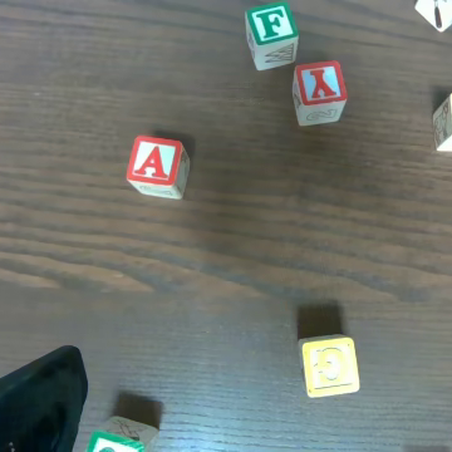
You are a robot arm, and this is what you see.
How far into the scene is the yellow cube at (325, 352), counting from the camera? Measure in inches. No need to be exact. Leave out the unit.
9
